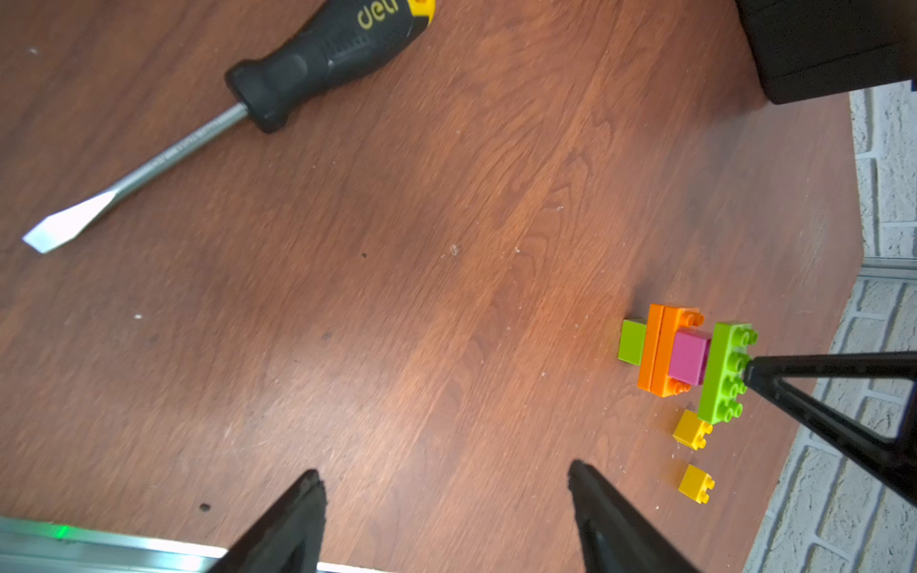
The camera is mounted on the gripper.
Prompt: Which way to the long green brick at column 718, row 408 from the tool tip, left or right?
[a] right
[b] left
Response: [a]

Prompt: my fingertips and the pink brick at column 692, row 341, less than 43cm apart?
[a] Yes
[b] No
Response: [a]

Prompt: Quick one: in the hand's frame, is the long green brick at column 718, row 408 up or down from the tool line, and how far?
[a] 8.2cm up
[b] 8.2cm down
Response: [b]

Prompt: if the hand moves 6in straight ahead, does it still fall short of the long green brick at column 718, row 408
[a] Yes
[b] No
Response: [b]

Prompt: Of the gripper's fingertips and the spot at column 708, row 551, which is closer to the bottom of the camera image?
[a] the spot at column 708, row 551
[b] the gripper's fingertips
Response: [a]

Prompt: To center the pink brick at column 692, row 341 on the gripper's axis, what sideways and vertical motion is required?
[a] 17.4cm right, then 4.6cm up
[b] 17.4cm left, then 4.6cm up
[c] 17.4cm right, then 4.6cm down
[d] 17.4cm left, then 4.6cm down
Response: [c]

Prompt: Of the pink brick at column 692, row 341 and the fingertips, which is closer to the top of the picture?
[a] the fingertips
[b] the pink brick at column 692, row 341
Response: [b]

